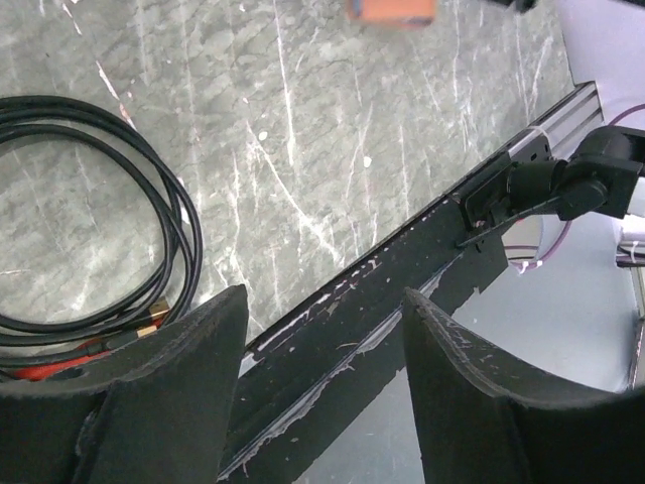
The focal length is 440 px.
* **distance from camera to the surface at x=492, y=80:** 51 centimeters
* **lens-to-surface at x=259, y=153 distance:** 34 centimeters
* **deeper of the surface at x=430, y=25 and the surface at x=489, y=383:** The surface at x=430, y=25
* **the surface at x=568, y=330 camera distance:** 64 centimeters
* **the surface at x=462, y=253 camera distance:** 48 centimeters
